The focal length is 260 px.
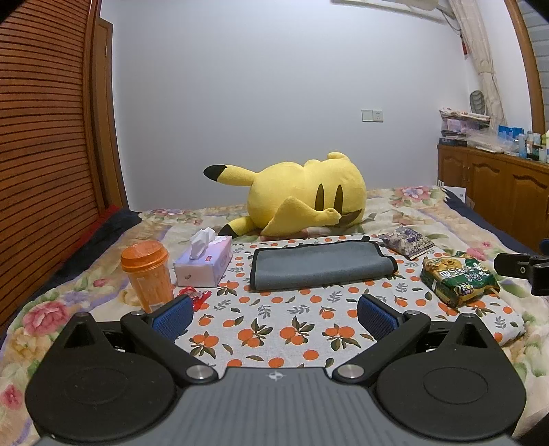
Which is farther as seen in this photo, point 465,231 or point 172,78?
point 172,78

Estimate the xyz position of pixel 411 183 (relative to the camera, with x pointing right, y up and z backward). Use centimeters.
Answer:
(108.9, 44.2, -184.5)

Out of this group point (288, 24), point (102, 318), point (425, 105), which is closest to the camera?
point (102, 318)

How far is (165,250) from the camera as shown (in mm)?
389

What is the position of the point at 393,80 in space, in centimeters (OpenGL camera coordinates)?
(89.5, 121.5, -154.8)

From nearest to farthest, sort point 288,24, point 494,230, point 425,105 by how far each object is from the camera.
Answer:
point 494,230 → point 288,24 → point 425,105

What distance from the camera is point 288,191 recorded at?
2.490 feet

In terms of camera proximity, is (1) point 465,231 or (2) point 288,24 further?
(2) point 288,24

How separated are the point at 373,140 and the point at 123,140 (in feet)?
6.428

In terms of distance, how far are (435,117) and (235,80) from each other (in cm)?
160.4

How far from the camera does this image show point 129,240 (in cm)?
75.8

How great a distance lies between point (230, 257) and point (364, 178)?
5.026ft

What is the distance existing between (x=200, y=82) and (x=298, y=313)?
5.904 ft

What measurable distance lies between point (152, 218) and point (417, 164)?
190.9 centimetres

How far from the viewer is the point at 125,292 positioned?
51.5 cm

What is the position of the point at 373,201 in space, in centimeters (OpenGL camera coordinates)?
(41.0, 15.5, -103.6)

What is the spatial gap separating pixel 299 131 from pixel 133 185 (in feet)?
4.502

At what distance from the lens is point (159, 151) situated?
173.4 cm

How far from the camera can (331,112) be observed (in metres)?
1.661

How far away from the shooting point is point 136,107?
1587 millimetres

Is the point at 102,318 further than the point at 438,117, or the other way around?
the point at 438,117

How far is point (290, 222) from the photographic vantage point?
2.392 ft

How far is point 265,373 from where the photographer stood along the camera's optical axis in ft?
0.198
